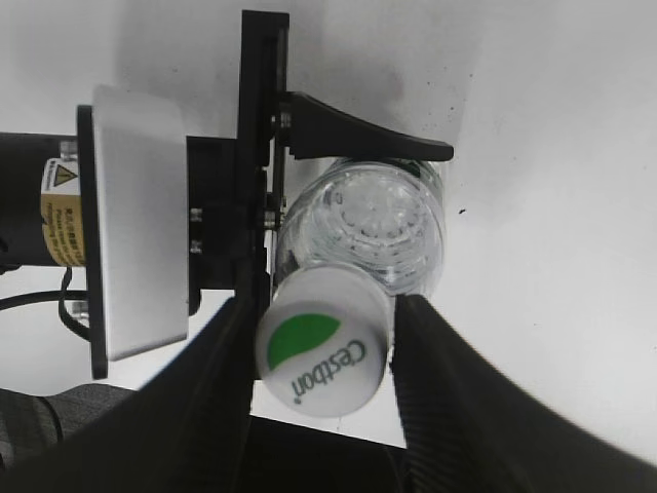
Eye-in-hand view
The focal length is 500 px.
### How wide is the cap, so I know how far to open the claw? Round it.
3 centimetres.

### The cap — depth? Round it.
11 centimetres.

